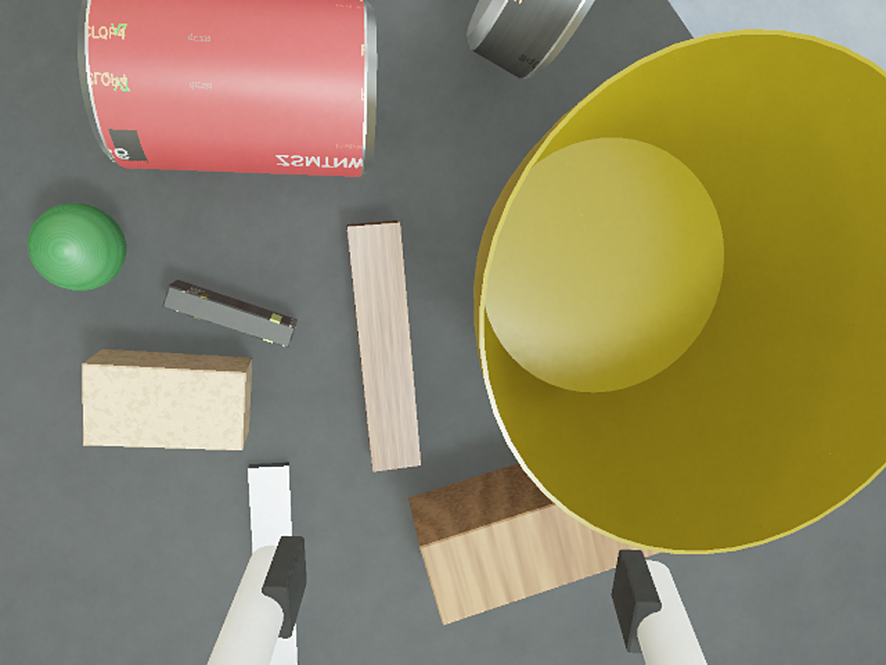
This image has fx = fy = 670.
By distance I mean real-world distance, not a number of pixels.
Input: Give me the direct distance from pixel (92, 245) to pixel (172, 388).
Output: 3 in
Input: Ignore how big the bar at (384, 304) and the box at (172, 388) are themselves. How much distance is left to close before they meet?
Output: 2 in
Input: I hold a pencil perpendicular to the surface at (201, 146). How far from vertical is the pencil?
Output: 49 degrees
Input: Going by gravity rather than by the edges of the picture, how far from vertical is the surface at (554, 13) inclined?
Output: 53 degrees
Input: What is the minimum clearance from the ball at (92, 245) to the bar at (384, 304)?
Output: 4 in
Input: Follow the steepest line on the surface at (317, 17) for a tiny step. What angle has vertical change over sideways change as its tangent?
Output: 38 degrees
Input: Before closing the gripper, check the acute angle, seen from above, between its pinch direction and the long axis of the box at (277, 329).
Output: 19 degrees
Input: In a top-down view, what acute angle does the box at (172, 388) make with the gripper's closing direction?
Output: 4 degrees
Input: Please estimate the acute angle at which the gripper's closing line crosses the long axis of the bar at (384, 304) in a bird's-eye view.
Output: 84 degrees
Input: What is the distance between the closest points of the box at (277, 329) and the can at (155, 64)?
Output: 2 in
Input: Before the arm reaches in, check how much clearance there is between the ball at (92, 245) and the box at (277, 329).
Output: 1 in
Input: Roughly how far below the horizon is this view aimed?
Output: 74 degrees
